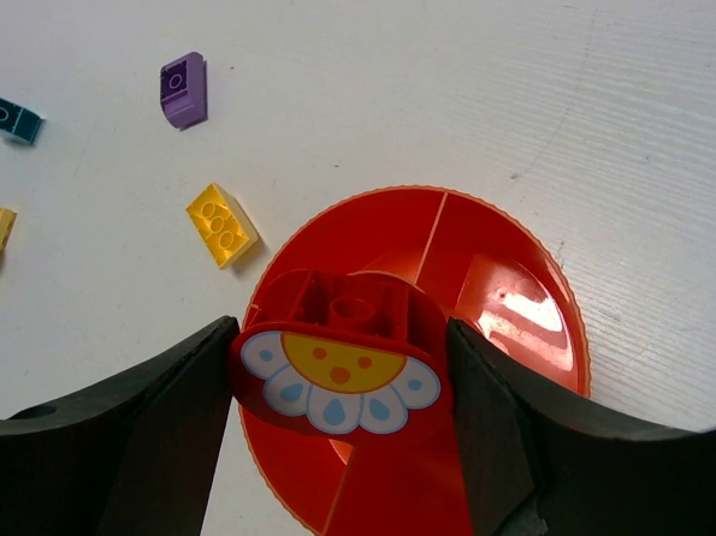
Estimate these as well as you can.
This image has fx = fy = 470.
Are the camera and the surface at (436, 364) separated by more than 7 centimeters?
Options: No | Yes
Yes
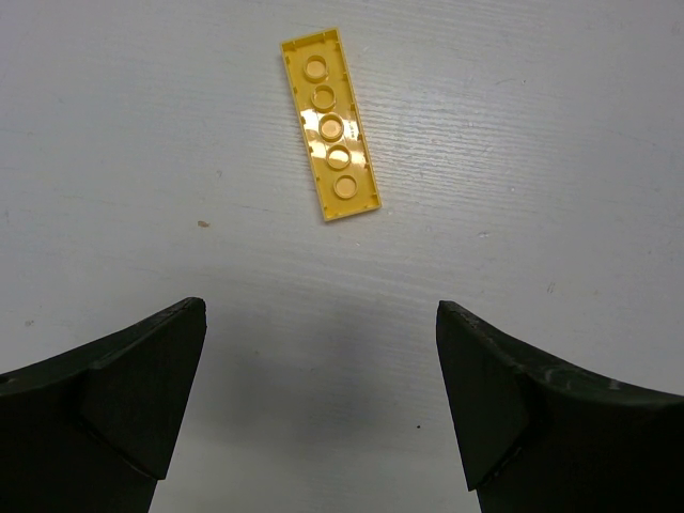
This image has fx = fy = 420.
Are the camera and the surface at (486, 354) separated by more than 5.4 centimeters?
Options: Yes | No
Yes
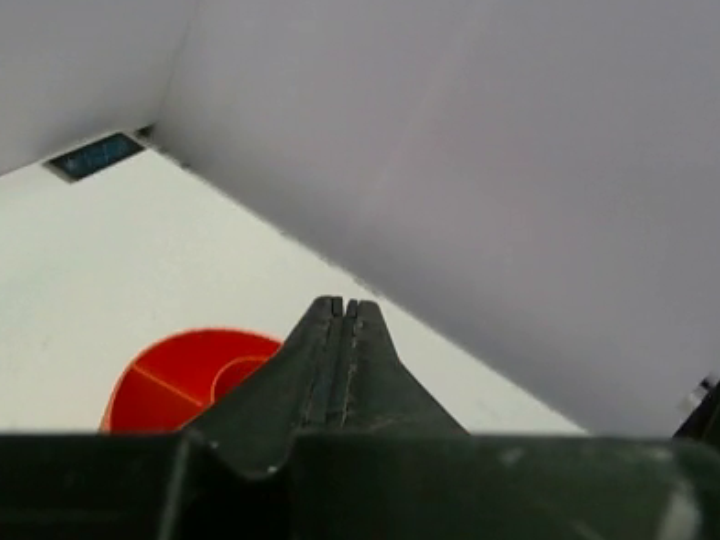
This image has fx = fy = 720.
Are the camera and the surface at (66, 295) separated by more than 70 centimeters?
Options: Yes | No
No
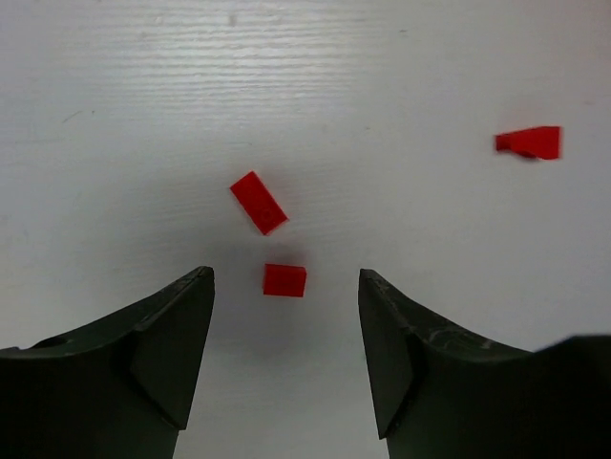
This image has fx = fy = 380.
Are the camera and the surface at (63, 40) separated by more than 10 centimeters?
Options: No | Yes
Yes
